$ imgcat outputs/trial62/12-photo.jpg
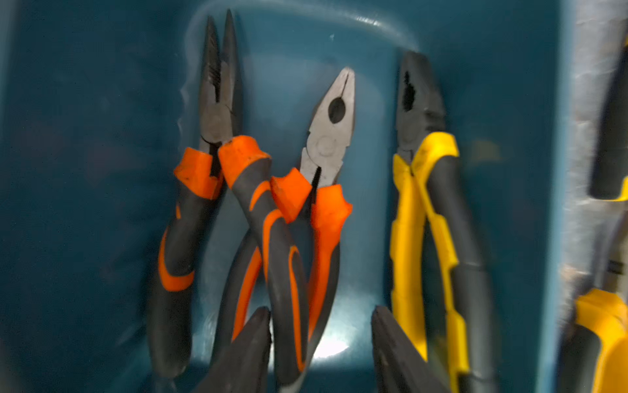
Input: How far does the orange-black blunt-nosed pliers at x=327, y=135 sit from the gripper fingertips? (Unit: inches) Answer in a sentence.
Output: The distance separating the orange-black blunt-nosed pliers at x=327, y=135 from the fingertips is 3.2 in.
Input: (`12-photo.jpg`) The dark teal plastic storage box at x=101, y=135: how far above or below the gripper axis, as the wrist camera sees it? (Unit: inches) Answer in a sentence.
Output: In the end effector frame, the vertical misalignment between the approach axis and the dark teal plastic storage box at x=101, y=135 is 2.8 in up.
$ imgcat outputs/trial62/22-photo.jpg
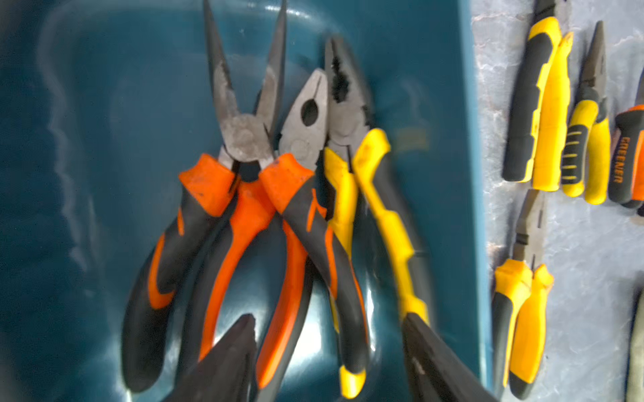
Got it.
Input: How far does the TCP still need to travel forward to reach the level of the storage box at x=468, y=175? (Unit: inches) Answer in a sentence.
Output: Looking down the gripper's axis, the fingertips are behind the storage box at x=468, y=175 by 0.4 in.
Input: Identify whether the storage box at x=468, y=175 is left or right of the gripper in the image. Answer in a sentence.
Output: With the gripper as reference, the storage box at x=468, y=175 sits to the right.
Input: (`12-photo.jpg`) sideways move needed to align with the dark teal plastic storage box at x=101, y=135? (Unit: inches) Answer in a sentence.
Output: The lateral shift required before the jaws line up with the dark teal plastic storage box at x=101, y=135 is 2.8 in left.
